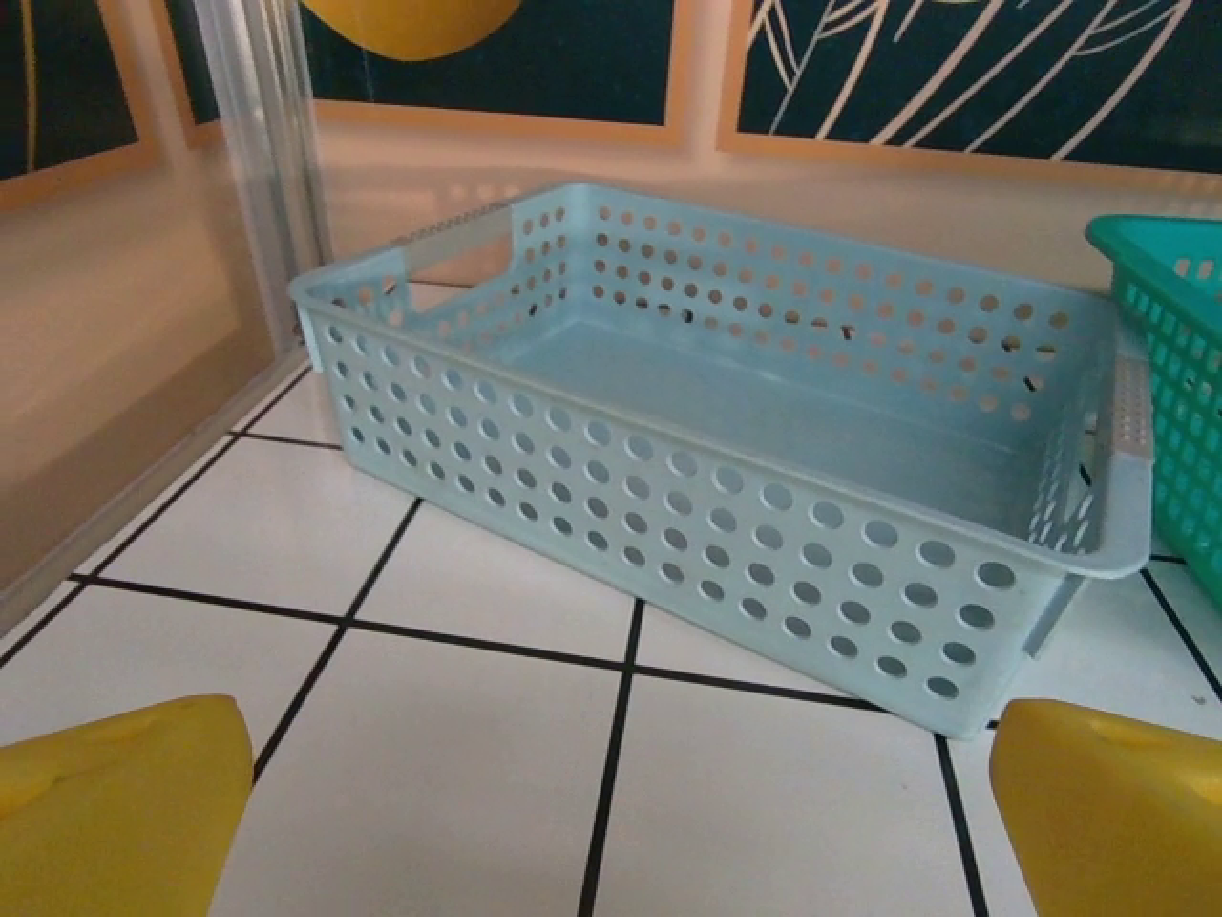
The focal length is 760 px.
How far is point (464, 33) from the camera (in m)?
0.427
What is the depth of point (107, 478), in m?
0.371
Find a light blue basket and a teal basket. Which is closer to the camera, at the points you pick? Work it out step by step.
Light blue basket: at (799, 438), depth ≈ 36.4 cm
Teal basket: at (1159, 297), depth ≈ 27.6 cm
Comparison: 27.6 < 36.4
Answer: teal basket
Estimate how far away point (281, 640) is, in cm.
25.3
